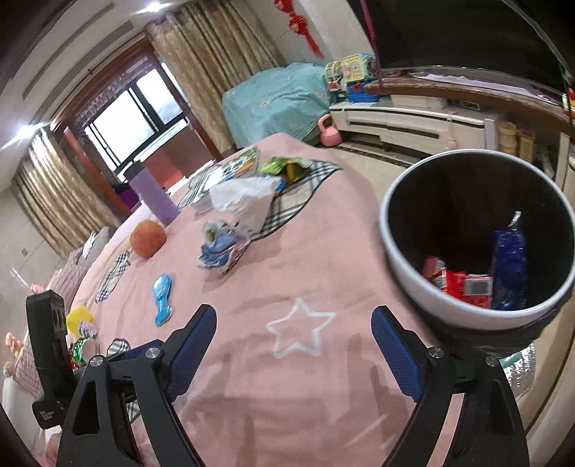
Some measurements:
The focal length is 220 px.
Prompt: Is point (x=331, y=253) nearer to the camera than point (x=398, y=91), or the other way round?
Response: point (x=331, y=253)

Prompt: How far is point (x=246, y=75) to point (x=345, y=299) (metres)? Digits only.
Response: 2.601

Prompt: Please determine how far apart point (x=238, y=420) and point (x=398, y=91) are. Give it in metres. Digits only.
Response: 1.260

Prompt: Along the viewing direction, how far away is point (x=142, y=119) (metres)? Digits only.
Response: 2.618

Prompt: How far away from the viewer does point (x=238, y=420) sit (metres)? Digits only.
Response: 0.130

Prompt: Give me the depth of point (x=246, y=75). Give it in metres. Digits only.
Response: 1.841

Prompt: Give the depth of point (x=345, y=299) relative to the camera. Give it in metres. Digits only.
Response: 0.166

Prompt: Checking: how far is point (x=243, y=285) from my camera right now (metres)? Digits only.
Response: 0.236

